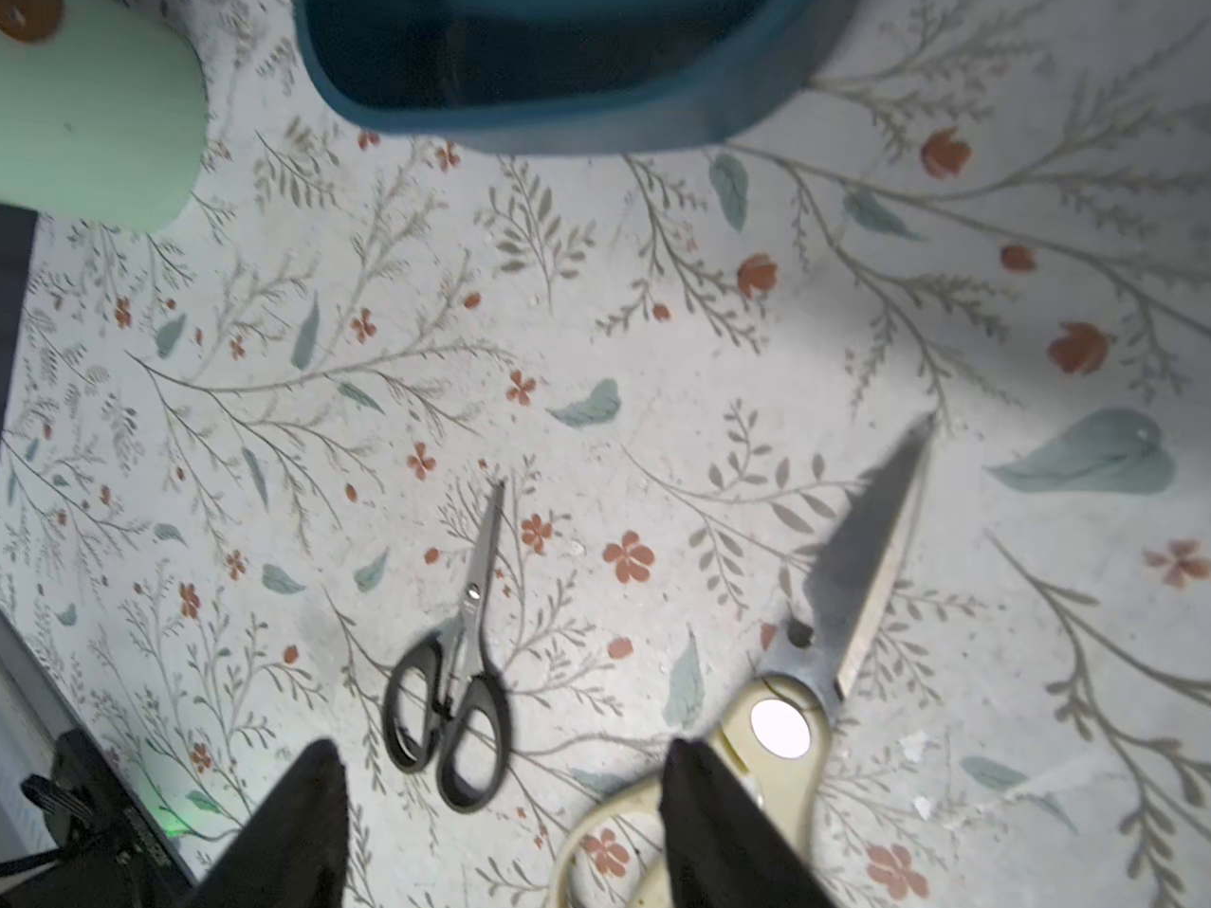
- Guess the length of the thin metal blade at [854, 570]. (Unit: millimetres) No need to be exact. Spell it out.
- seventy-seven millimetres
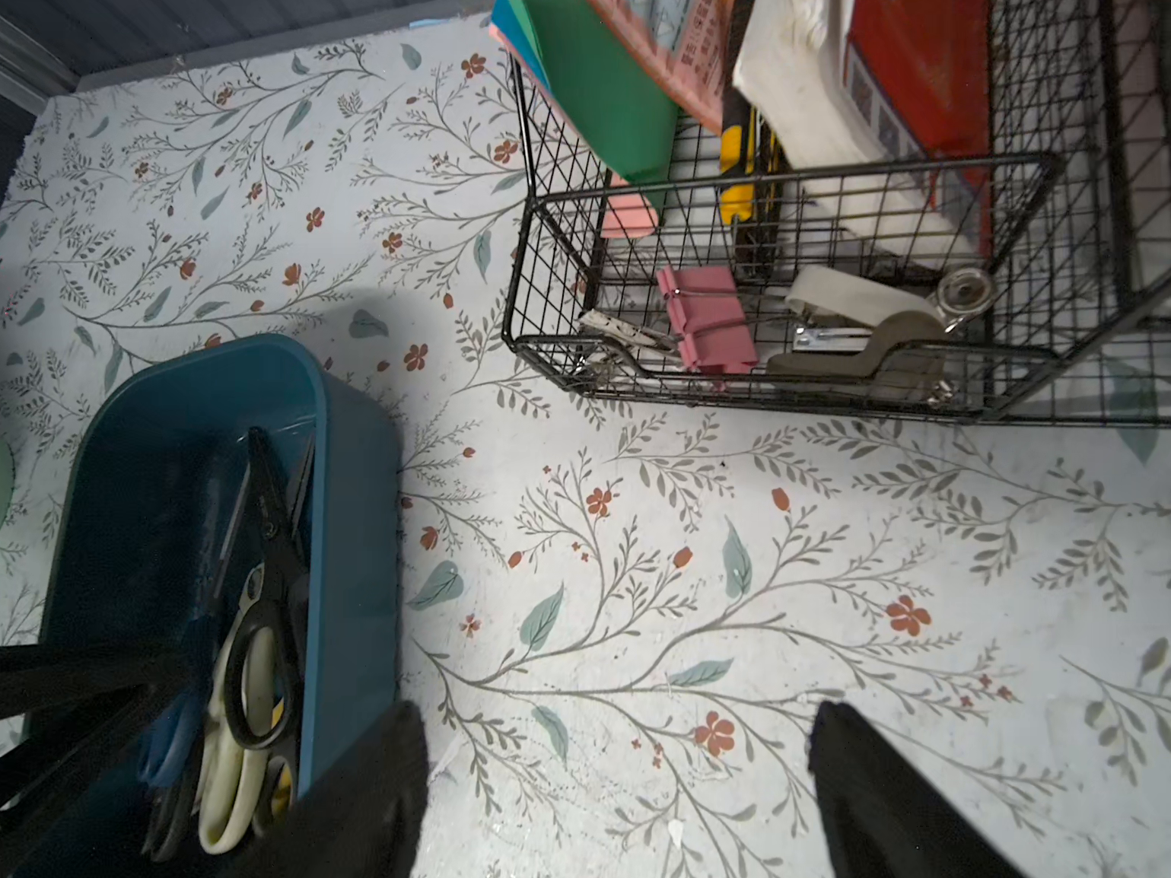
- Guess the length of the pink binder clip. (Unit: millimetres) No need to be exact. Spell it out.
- fifty-one millimetres
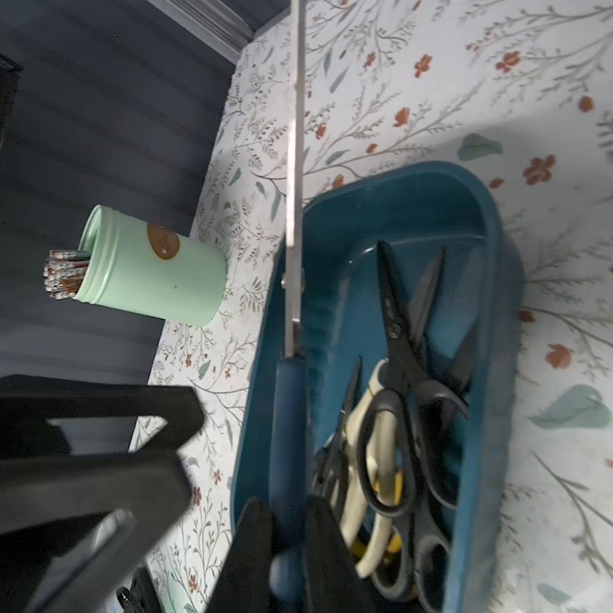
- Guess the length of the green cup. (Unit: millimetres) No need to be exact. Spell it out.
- one hundred fifty-two millimetres
